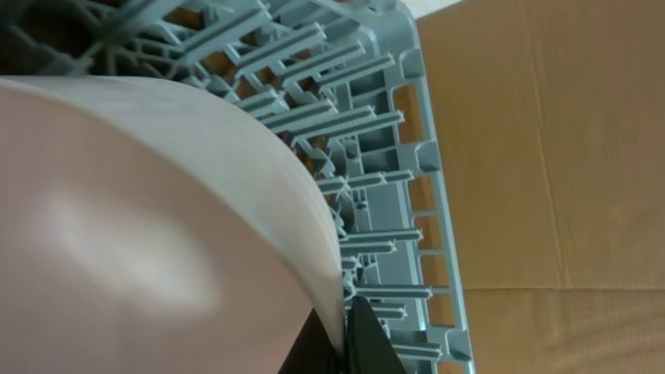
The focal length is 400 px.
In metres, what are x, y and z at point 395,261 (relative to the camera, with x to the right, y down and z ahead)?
(0.066, 0.077, 0.416)

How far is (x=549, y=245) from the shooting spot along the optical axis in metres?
0.510

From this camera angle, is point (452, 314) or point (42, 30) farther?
point (452, 314)

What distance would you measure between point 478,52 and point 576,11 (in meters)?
0.122

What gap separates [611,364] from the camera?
0.477 m

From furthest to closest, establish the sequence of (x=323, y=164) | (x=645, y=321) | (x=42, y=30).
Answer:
(x=645, y=321) → (x=323, y=164) → (x=42, y=30)

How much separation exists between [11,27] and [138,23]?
0.057 m

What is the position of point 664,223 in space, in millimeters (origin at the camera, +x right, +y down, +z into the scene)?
(370, 40, 441)

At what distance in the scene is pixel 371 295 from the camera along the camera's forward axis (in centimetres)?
39.6

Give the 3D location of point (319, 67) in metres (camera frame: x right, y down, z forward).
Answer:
(-0.011, -0.104, 0.345)

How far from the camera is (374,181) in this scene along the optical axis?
0.403 metres

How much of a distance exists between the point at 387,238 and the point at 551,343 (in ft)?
1.023

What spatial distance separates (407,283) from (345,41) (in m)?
0.255

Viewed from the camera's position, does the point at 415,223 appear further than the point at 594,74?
No

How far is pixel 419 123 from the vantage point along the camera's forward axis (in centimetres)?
40.1

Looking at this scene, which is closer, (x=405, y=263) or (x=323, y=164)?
(x=323, y=164)

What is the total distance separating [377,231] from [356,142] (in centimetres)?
9.9

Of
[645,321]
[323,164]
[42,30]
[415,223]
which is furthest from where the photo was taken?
[645,321]

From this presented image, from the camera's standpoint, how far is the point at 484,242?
560 mm

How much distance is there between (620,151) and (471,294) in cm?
26.4

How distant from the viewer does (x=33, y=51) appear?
20.1 centimetres

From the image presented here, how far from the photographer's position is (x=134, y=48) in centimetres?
24.1

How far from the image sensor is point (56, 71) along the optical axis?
0.676ft
